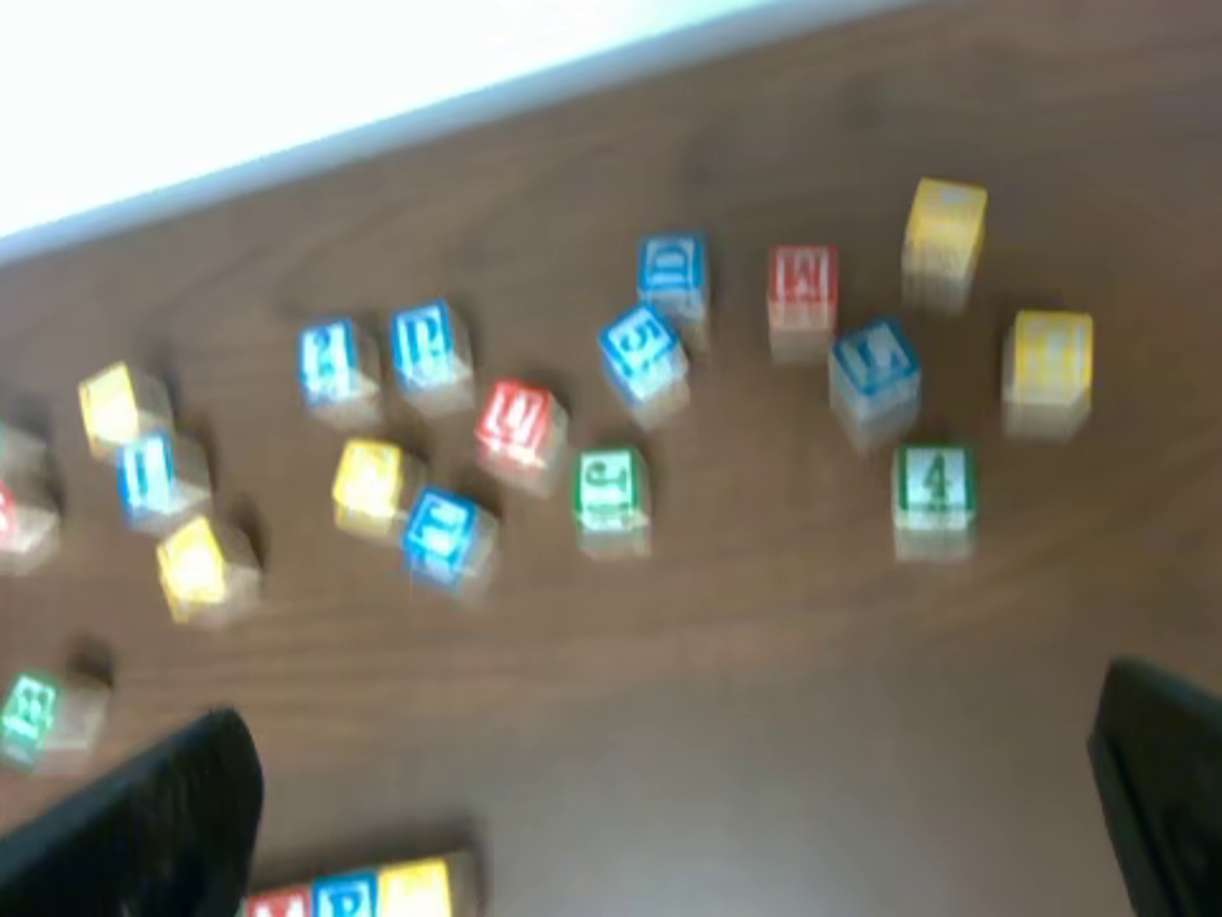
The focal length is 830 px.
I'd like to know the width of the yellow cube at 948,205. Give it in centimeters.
~3.1cm
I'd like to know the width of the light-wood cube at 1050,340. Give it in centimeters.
~3.4cm
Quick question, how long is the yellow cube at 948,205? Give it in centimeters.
~5.6cm
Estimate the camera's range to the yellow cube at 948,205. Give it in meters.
~0.376m
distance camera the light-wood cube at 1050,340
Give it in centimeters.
~34.8cm
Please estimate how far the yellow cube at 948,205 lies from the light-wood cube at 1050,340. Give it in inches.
~3.1in
